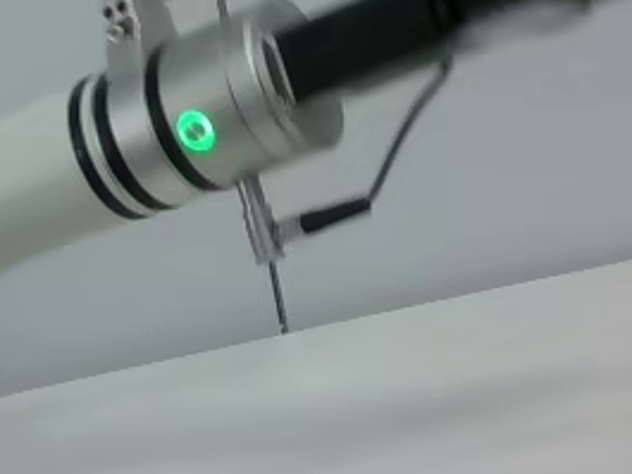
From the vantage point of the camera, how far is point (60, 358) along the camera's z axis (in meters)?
0.852

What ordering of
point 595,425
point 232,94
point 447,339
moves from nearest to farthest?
point 232,94 < point 595,425 < point 447,339

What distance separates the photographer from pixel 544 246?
2.936ft

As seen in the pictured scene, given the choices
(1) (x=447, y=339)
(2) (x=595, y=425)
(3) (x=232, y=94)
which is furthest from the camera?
(1) (x=447, y=339)

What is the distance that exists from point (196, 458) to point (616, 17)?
1.277 ft

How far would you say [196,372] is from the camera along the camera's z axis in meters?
0.807

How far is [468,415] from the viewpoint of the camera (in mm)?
667

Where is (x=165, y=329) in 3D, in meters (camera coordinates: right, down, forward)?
(-0.089, 0.056, 0.862)

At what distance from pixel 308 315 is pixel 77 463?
226 millimetres

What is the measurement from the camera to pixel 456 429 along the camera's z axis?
2.140ft

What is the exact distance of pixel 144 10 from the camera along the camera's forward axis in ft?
1.710

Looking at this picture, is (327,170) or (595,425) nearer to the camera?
(595,425)

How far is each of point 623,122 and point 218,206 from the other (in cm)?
24.8

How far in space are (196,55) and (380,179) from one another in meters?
0.370

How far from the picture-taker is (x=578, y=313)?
0.802 metres

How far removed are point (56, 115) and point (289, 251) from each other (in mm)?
359

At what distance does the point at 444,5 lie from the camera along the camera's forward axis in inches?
18.36

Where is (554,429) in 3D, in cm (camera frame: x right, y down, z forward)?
(9.9, 8.1, 63.3)

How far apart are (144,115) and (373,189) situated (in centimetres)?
35.9

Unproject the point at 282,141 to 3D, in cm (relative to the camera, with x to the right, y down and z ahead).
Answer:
(-1.1, -3.3, 49.8)

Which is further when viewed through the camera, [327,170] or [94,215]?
[327,170]

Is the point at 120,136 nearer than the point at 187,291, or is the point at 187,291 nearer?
the point at 120,136

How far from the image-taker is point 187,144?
502mm
